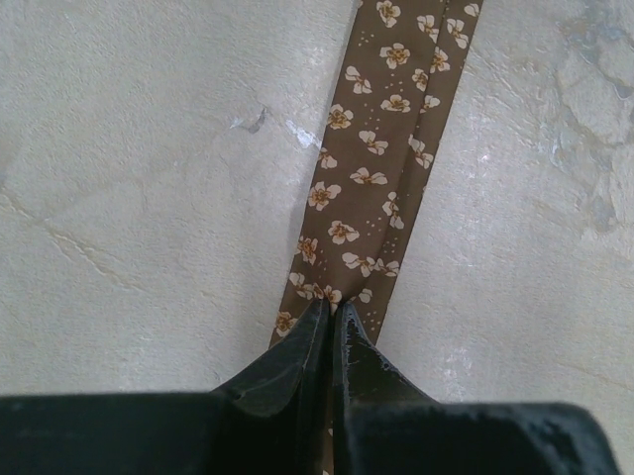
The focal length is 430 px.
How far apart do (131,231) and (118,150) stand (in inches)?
1.23

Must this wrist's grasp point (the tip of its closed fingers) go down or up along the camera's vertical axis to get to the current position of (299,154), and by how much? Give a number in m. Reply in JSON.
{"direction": "up", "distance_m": 0.058}

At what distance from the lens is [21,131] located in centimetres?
17.1

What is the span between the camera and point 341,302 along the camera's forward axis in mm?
162

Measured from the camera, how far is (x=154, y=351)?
0.174m

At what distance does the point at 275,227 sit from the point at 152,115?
64mm

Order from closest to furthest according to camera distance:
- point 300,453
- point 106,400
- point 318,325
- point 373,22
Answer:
point 106,400
point 300,453
point 318,325
point 373,22

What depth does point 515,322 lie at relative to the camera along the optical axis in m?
0.176

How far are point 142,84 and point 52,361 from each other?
0.369ft

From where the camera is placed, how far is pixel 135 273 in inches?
6.81

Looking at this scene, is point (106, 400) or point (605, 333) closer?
point (106, 400)

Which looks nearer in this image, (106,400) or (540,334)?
(106,400)

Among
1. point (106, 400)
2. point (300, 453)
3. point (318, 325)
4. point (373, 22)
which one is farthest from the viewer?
point (373, 22)

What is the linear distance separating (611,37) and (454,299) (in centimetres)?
13.4

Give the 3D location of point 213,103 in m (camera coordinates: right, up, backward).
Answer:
(-0.040, 0.053, -0.172)

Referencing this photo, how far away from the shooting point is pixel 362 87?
0.554 feet

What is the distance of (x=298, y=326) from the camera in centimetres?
11.6

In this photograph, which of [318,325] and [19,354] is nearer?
[318,325]

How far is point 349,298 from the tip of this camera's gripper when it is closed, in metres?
0.017

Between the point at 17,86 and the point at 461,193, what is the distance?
0.177 m

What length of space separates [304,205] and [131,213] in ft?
0.220

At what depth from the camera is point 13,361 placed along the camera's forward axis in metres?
0.173

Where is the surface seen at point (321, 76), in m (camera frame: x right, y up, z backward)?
(0.002, 0.065, -0.173)

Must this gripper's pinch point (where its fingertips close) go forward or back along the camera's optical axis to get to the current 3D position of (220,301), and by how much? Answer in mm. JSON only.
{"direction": "forward", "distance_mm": 26}

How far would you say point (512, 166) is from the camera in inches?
6.87

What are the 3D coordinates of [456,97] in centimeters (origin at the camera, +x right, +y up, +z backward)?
(5.8, 5.8, -17.4)

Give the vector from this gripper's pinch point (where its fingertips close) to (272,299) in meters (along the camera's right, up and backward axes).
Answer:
(-0.024, 0.000, -0.026)
